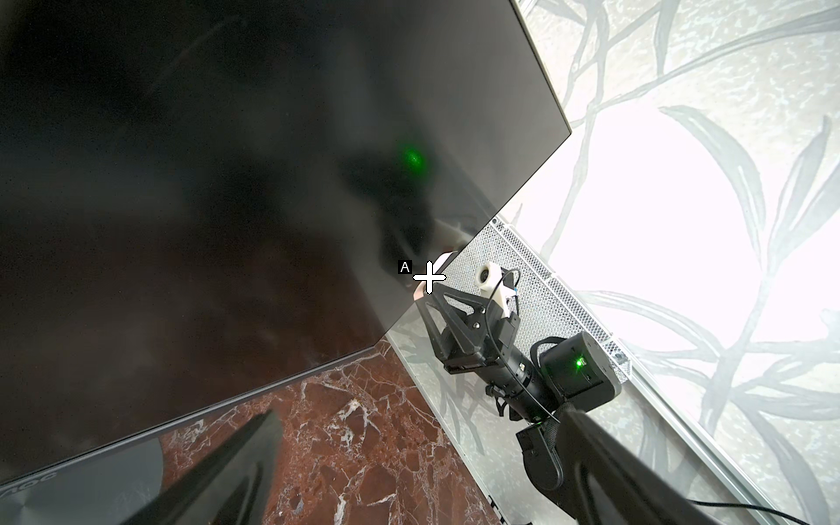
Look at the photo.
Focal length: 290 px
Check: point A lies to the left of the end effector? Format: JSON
{"answer": false}
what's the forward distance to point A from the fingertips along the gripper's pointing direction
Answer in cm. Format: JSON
{"answer_cm": 24.0}
